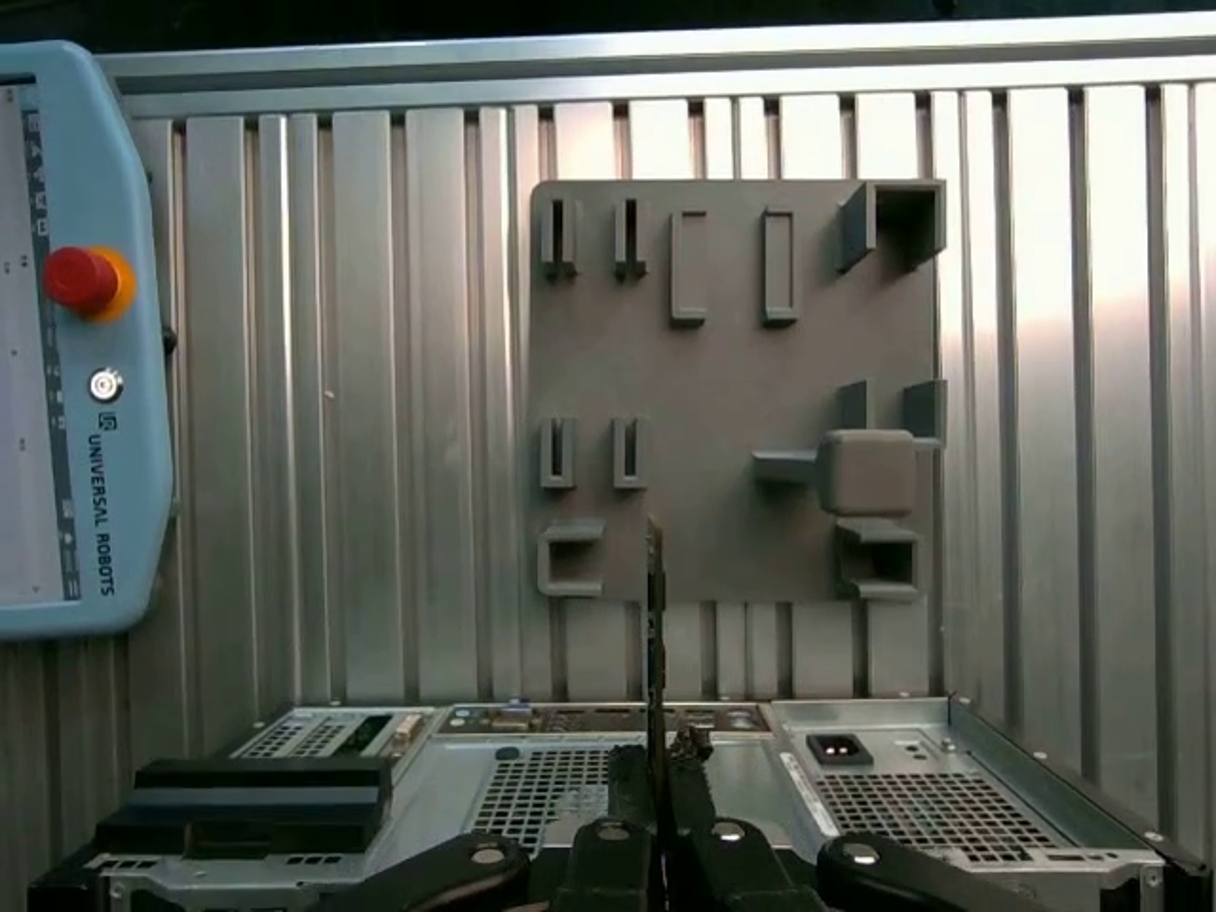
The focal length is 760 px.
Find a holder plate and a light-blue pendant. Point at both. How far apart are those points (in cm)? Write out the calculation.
Holder plate: at (722, 380), depth ≈ 38.8 cm
Light-blue pendant: at (76, 342), depth ≈ 36.6 cm
Gap across the image ≈ 32.1 cm
Depth gap = 38.8 - 36.6 = 2.2 cm
Total distance = √(gap across the image² + depth gap²) = √(32.1² + 2.2²) = 32.2 cm
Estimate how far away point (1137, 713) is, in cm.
38.9
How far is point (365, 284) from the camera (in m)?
0.398
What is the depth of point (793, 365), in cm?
38.7
